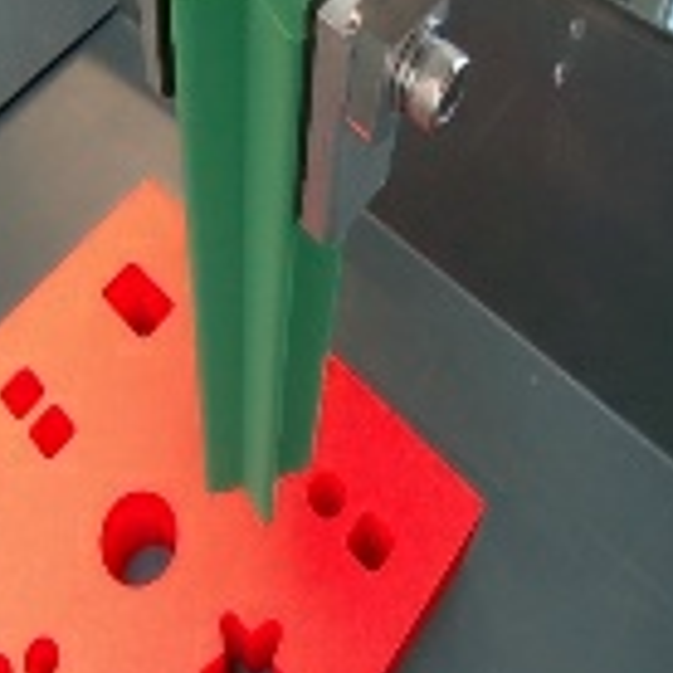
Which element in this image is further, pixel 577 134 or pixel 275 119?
pixel 577 134

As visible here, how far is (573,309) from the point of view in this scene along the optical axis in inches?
16.76

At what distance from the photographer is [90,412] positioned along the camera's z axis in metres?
0.365

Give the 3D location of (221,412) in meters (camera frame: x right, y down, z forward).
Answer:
(-0.029, 0.014, 0.193)

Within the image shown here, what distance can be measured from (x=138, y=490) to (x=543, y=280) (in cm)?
22.9

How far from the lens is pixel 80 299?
0.392 m

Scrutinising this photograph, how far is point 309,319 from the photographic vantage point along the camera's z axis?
172 millimetres

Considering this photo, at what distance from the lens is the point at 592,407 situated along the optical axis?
1.470 ft

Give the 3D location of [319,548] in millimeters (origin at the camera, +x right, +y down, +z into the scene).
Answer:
(-9, 71, 348)

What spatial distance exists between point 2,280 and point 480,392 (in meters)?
0.291

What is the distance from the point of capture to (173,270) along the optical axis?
0.405 meters

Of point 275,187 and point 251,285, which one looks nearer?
point 275,187

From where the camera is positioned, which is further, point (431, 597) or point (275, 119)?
point (431, 597)

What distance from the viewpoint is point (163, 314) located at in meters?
0.410

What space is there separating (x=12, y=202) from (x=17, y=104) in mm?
71

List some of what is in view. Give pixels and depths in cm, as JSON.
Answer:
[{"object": "rod", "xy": [256, 217], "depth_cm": 14.5}]

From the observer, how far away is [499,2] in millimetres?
350

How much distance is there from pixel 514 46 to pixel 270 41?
10.51 inches
